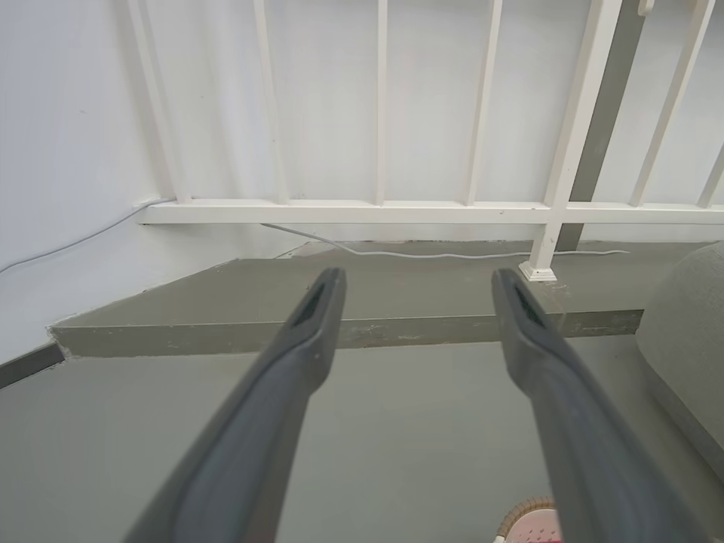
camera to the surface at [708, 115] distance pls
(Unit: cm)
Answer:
about 80.5 centimetres
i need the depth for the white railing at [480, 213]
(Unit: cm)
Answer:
about 74.7 centimetres
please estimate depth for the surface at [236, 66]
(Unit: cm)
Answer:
about 74.2 centimetres
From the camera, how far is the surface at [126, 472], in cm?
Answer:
about 55.9 centimetres
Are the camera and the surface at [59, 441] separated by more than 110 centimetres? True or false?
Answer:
false
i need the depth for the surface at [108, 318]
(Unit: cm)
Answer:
about 74.1 centimetres
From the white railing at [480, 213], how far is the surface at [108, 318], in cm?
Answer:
about 75.5 centimetres
